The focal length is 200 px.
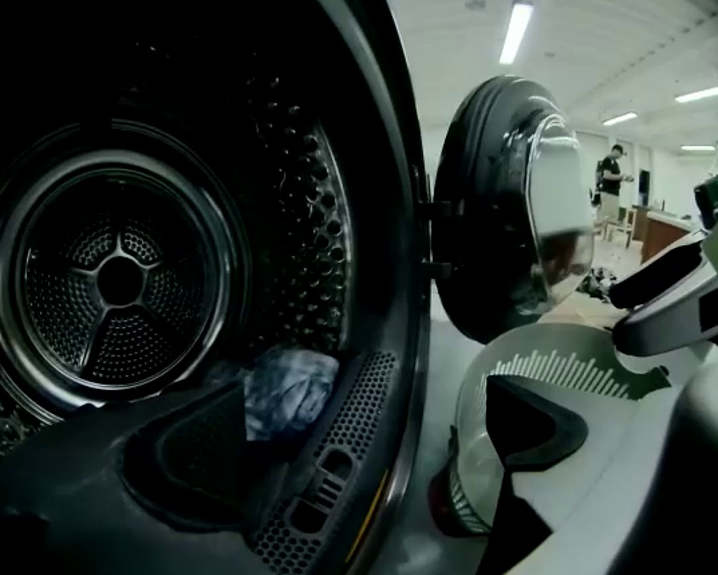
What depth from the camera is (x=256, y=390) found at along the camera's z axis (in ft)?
0.767

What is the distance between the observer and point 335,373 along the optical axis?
0.773ft

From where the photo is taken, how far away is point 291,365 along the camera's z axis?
0.246 m

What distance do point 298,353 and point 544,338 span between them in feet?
1.329

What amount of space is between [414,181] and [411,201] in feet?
0.071

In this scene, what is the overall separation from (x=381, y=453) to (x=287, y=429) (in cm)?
10.3

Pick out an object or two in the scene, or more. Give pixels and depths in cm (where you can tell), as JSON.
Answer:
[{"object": "dark drum", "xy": [119, 278]}, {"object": "cloth", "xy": [285, 388], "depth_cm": 22.6}]

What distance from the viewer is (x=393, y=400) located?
0.634 feet

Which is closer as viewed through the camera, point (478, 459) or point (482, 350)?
point (482, 350)

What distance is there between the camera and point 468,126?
0.161 metres

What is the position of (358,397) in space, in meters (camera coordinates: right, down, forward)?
(-0.001, 0.110, 0.189)

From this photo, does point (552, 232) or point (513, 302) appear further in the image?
point (513, 302)

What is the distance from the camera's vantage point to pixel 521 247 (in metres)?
0.182

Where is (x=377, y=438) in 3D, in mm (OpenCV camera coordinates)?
(16, 144, 166)

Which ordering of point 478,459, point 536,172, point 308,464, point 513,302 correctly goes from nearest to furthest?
point 308,464
point 536,172
point 513,302
point 478,459

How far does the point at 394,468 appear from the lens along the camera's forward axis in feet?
0.590

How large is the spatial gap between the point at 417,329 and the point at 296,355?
0.158 m

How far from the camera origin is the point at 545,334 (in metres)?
0.269
